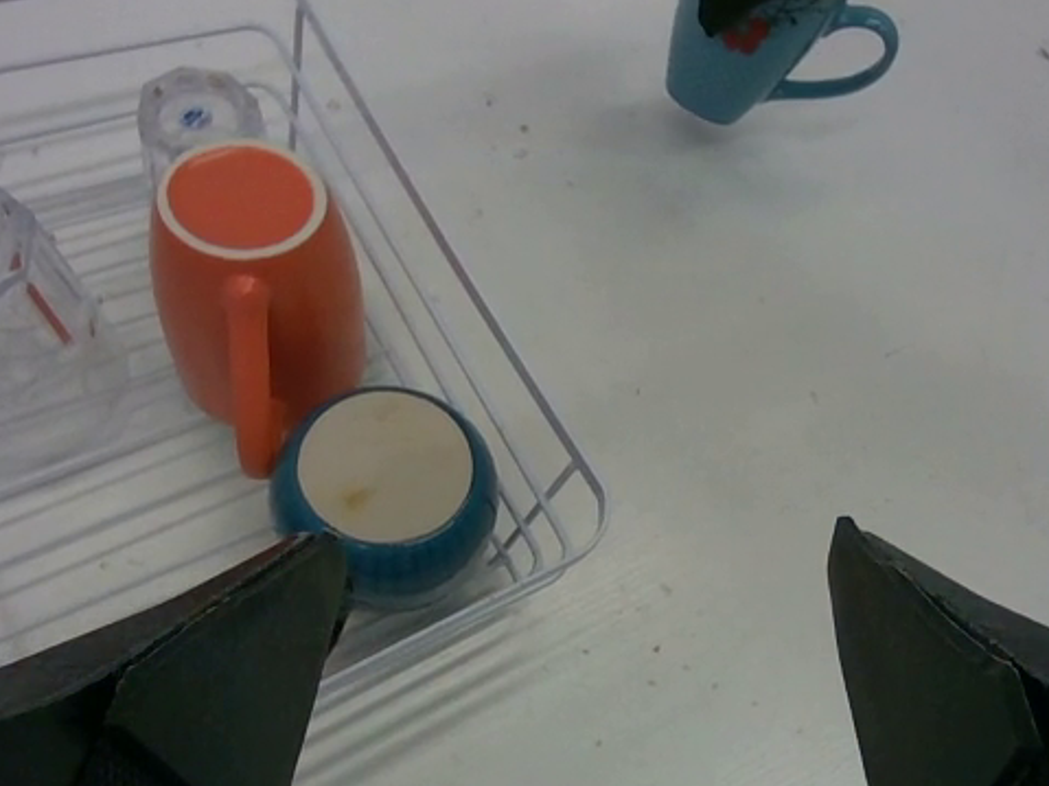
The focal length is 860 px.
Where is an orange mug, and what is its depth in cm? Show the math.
Position in the image: (255, 276)
Opposite edges: (163, 329), (358, 280)
Size in the image = sqrt((358 - 163)^2 + (329 - 280)^2) = 201 px
Real size: about 7.5 cm
Distance from the camera = focal length * real size / size in the image = 860 * 7.5 / 201 = 32.1 cm
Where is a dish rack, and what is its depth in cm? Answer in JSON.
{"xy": [31, 64], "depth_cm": 44.8}
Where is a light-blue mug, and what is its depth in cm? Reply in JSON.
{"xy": [728, 73], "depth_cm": 43.9}
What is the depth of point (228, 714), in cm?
11.0
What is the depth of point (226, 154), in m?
0.305
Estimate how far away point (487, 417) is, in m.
0.427
